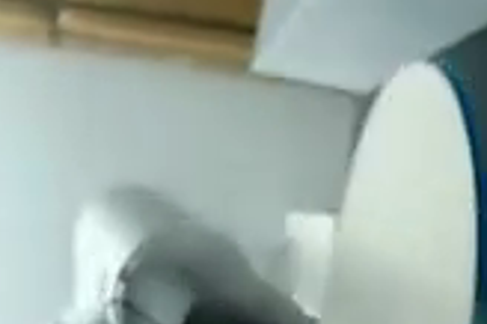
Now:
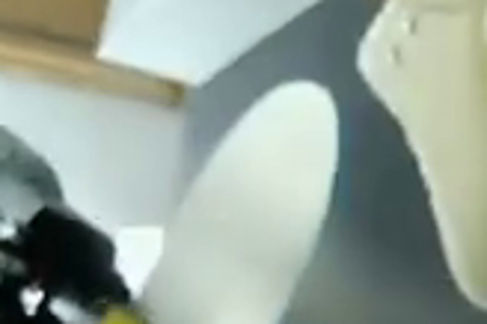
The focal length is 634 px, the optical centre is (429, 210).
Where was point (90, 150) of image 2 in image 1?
[256, 140]
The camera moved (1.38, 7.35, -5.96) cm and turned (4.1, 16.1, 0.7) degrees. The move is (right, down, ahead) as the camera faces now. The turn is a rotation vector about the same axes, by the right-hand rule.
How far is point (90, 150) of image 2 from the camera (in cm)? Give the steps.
Same point in image 1: (256, 140)
Lens distortion: too large to triangulate
Depth by eye ≈ 139.5 cm
